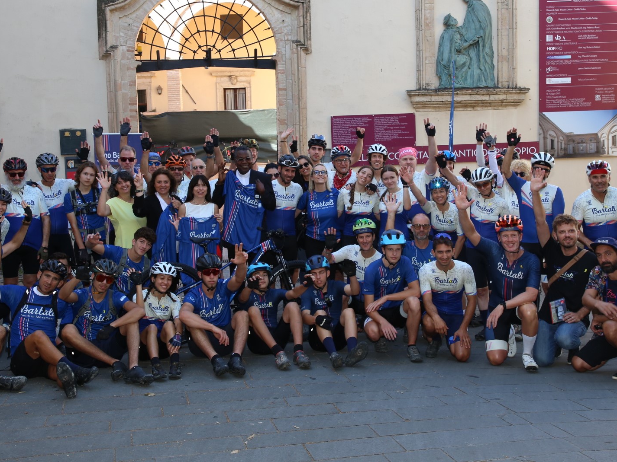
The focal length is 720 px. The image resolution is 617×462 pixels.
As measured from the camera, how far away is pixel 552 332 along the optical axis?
674cm

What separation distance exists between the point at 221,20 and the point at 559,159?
728cm

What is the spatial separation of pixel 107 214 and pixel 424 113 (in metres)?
7.77

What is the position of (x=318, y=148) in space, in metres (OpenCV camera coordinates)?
(0.12, -1.02, 8.85)

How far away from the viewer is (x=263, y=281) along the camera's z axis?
691 centimetres

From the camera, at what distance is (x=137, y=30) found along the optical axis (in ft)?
44.6

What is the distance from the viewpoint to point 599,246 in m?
6.29

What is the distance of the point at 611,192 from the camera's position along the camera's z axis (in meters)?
7.73

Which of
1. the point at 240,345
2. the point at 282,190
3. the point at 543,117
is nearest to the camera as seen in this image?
the point at 240,345

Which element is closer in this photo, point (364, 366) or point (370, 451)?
point (370, 451)

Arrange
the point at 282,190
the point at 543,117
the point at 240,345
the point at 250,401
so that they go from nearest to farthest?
1. the point at 250,401
2. the point at 240,345
3. the point at 282,190
4. the point at 543,117

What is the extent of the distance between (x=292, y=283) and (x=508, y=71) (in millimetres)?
8121

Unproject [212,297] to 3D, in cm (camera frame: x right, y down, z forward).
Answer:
(-93, 65, 694)

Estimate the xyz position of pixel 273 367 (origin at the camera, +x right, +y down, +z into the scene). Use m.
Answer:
(-0.33, 1.28, 6.74)

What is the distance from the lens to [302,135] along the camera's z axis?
13.9 metres

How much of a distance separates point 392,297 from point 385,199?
140 centimetres

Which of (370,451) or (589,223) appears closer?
(370,451)

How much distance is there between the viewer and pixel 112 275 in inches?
257

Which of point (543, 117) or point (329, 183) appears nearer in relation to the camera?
point (329, 183)

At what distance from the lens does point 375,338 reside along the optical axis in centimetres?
708

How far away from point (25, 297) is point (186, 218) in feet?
6.31

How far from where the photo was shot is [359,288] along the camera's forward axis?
24.2ft

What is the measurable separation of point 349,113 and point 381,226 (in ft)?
19.7
